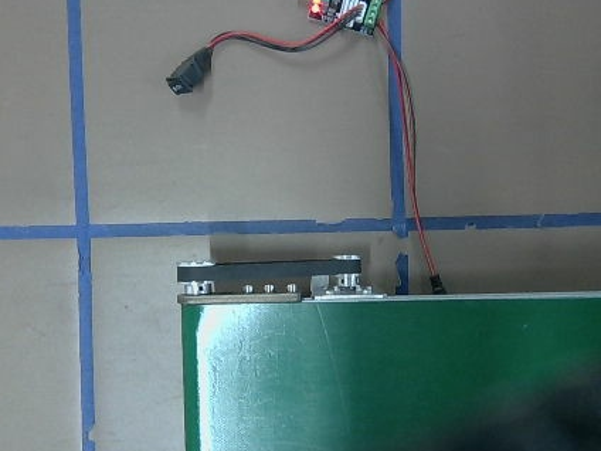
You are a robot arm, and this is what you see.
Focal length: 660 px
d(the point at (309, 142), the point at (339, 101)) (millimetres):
38
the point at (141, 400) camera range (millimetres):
499
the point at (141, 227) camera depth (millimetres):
499
